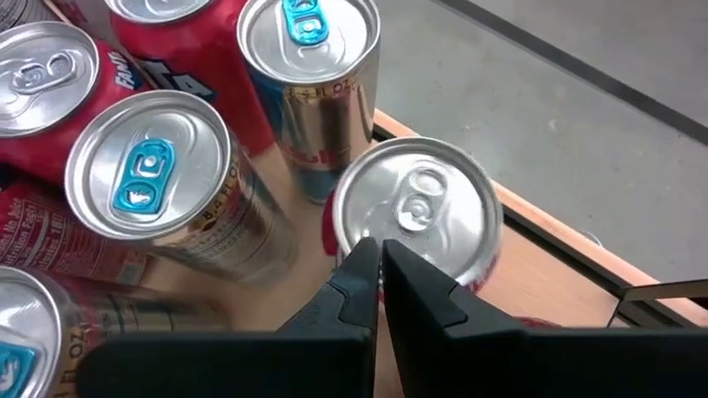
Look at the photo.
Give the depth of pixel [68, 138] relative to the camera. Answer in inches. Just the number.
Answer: 5.5
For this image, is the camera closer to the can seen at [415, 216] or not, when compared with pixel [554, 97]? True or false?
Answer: true
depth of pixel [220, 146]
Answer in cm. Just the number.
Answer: 11.6
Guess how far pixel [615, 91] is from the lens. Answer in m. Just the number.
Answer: 1.347
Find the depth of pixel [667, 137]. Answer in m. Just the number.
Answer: 1.272
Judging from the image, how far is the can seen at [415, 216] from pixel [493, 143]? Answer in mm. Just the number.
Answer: 1269
